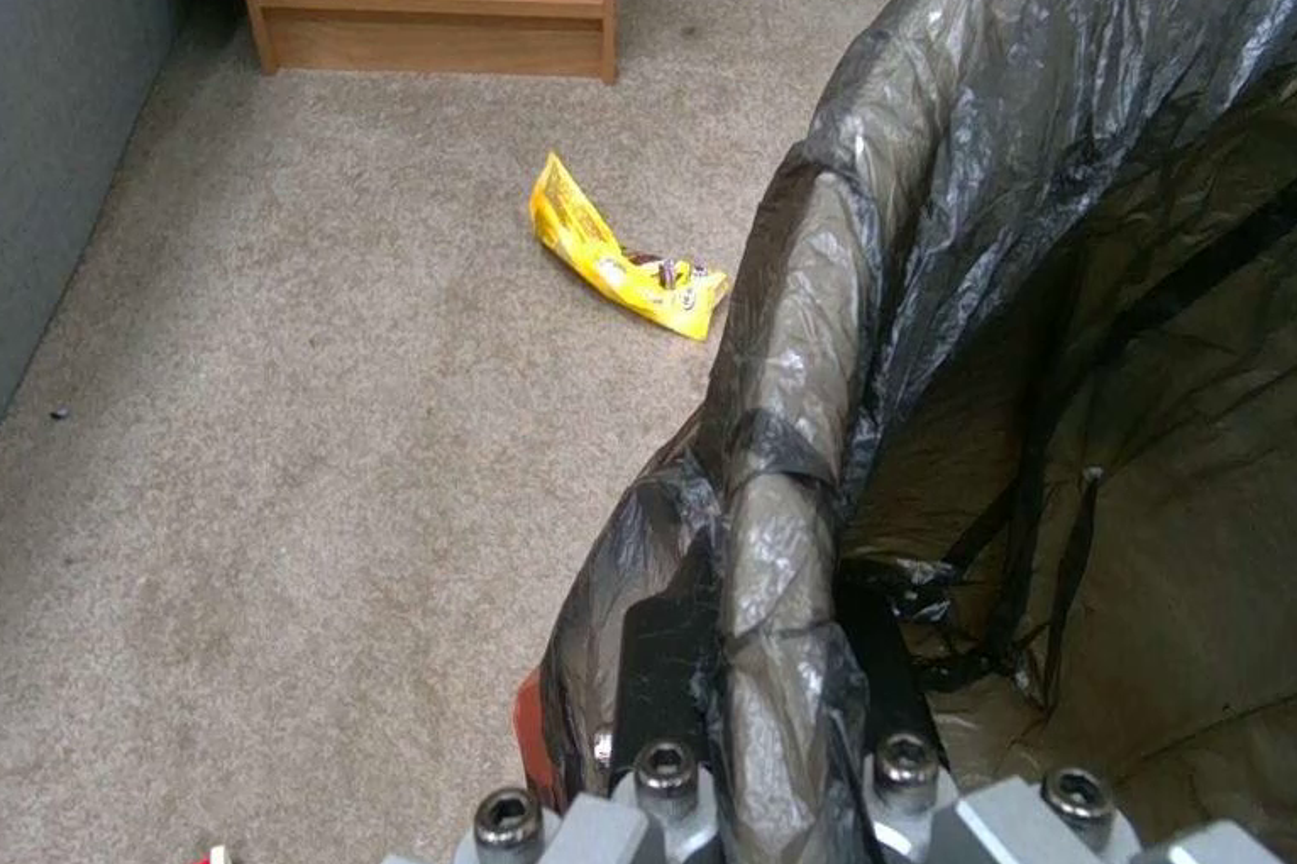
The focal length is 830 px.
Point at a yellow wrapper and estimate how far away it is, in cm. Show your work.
Position in the image: (673, 293)
Edges: (532, 192), (710, 317)
Size in the image = sqrt((710 - 532)^2 + (317 - 192)^2) = 218 px
True size ≈ 17.3 cm
Depth = focal length * true size / size in the image = 830 * 17.3 / 218 = 65.9 cm
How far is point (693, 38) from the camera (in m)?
0.907
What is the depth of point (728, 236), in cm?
73.1
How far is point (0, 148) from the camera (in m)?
0.570
